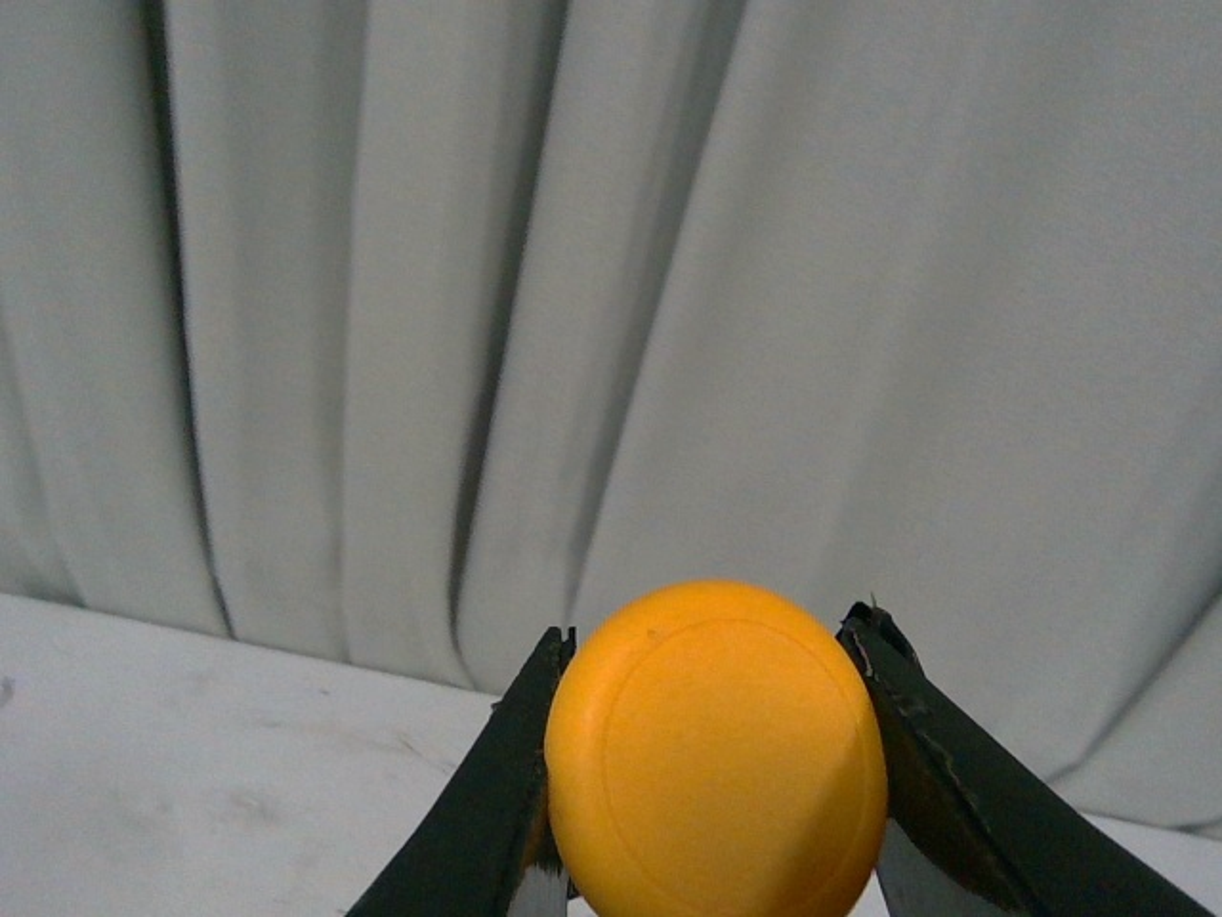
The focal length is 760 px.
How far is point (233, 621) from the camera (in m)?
0.52
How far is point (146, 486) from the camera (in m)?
0.46
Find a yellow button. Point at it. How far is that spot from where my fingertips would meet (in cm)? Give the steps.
Where the fingertips would meet: pixel (672, 639), depth ≈ 10.0 cm
Yellow button: pixel (715, 749), depth ≈ 7.4 cm
Ahead = object depth − fingertip depth = 7.4 − 10.0 = -2.6 cm
Right of the fingertips ≈ 0.2 cm
Down from the fingertips ≈ 0.5 cm
Total distance = √(ahead² + right² + down²) = √((-2.6)² + 0.2² + 0.5²) = 2.7 cm
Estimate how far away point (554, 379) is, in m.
0.39
